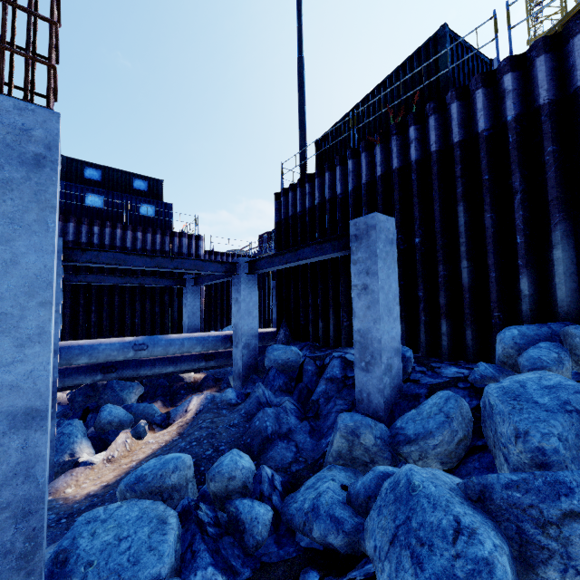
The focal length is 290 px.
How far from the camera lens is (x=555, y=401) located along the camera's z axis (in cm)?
297

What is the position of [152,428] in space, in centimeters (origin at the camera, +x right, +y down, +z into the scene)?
(-365, 367, 770)

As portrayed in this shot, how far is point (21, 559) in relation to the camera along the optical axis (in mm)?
2139

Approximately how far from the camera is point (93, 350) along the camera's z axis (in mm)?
8242

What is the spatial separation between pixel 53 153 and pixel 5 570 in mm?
3178

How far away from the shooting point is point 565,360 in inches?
163

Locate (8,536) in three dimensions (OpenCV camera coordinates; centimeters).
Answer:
(-204, 179, 211)

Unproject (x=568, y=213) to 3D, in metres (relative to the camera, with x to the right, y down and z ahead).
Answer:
(4.84, -1.33, 5.04)

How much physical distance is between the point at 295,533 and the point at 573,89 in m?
8.05

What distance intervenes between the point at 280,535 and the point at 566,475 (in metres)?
2.84

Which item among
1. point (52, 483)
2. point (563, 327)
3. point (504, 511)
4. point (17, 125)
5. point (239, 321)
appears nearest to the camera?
point (504, 511)

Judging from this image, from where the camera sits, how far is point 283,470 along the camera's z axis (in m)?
4.50

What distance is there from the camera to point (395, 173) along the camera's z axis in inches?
300

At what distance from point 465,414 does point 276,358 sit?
5060 millimetres

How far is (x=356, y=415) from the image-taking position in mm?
4160

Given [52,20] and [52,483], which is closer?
[52,20]

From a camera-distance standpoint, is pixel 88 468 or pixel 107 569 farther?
pixel 88 468

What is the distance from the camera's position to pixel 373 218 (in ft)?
17.0

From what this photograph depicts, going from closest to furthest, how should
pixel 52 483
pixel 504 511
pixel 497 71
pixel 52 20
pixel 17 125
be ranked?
pixel 504 511, pixel 17 125, pixel 52 20, pixel 52 483, pixel 497 71

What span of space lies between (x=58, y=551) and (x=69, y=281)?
10248 mm

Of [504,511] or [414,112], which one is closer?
[504,511]

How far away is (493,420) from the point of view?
3.34m

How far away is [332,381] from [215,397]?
3.38m
